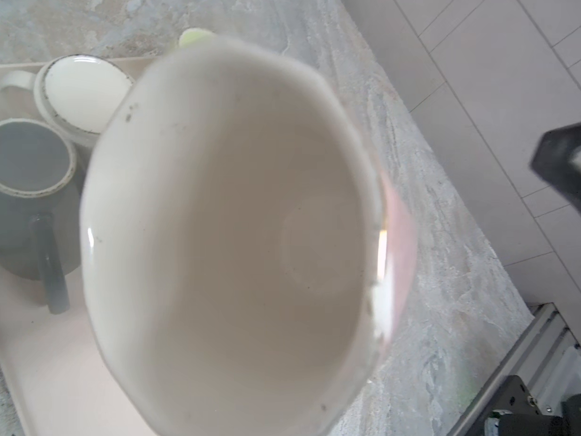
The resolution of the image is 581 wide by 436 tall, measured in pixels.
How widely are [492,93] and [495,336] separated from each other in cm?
38.8

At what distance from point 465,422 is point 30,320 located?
499 millimetres

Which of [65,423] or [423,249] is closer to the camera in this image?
[65,423]

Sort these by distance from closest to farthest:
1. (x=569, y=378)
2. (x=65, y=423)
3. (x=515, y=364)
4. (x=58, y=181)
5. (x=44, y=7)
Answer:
(x=58, y=181) < (x=65, y=423) < (x=44, y=7) < (x=515, y=364) < (x=569, y=378)

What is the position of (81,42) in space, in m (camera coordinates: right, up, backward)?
(-0.237, 0.186, -0.338)

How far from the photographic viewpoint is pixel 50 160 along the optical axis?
16.9 centimetres

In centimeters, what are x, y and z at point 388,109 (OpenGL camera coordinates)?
(16.4, 17.6, -65.2)

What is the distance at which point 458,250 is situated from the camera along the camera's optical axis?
1.921ft

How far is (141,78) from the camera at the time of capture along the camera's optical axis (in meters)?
0.07

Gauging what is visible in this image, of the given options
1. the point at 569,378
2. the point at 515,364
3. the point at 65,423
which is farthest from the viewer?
the point at 569,378

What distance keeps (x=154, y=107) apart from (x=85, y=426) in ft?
0.79

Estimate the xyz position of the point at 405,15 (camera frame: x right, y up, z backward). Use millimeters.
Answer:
(205, 357, -730)

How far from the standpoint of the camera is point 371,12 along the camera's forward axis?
0.77 metres

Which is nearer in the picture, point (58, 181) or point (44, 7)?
point (58, 181)

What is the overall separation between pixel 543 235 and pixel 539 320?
13.9 centimetres

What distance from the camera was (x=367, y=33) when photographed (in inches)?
30.74

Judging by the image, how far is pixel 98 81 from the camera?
23.3cm

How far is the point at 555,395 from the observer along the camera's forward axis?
54.9cm

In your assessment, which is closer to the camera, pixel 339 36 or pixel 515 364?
pixel 515 364

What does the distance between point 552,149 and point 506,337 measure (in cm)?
49.3

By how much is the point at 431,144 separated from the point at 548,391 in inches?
17.37

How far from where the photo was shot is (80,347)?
21.5 centimetres

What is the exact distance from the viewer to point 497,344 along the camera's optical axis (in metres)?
0.54
